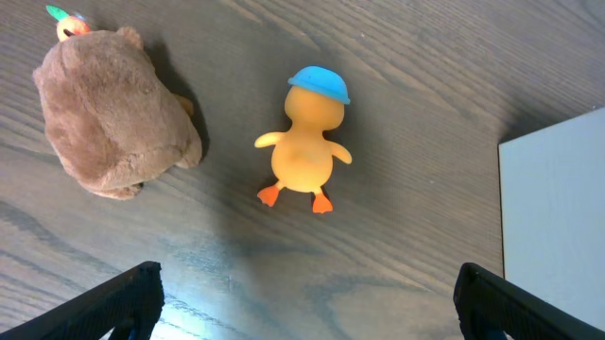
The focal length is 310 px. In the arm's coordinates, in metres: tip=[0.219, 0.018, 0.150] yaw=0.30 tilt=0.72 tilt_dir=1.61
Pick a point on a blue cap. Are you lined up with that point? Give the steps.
Blue cap: pixel (314, 78)
Going straight down, the gripper lands at: (258, 258)
Offset right in the picture ≈ 0.034 m
Offset up in the picture ≈ 0.137 m
Picture right, in the arm's axes = (cos(yaw), sin(yaw)) = (cos(0.30), sin(0.30)) = (0.955, 0.296)
Picture up, in the arm's axes = (-sin(yaw), cos(yaw)) = (-0.296, 0.955)
Move = offset right × picture right + offset up × picture up = 0.034 × (0.955, 0.296) + 0.137 × (-0.296, 0.955) = (-0.008, 0.141) m
Goal = tip + move = (0.219, 0.018) + (-0.008, 0.141) = (0.211, 0.159) m
Length of the move = √((-0.008)² + 0.141²) = 0.141 m
Lined up (within 0.02 m)? 0.141 ≥ 0.02, so no
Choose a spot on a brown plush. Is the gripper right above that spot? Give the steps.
Brown plush: pixel (123, 133)
Going straight down, the gripper lands at: (258, 258)
Offset right in the picture ≈ -0.088 m
Offset up in the picture ≈ 0.072 m
Picture right, in the arm's axes = (cos(yaw), sin(yaw)) = (cos(0.30), sin(0.30)) = (0.955, 0.296)
Picture up, in the arm's axes = (-sin(yaw), cos(yaw)) = (-0.296, 0.955)
Move = offset right × picture right + offset up × picture up = -0.088 × (0.955, 0.296) + 0.072 × (-0.296, 0.955) = (-0.105, 0.043) m
Goal = tip + move = (0.219, 0.018) + (-0.105, 0.043) = (0.114, 0.061) m
Length of the move = √((-0.105)² + 0.043²) = 0.113 m
Lined up (within 0.02 m)? 0.113 ≥ 0.02, so no
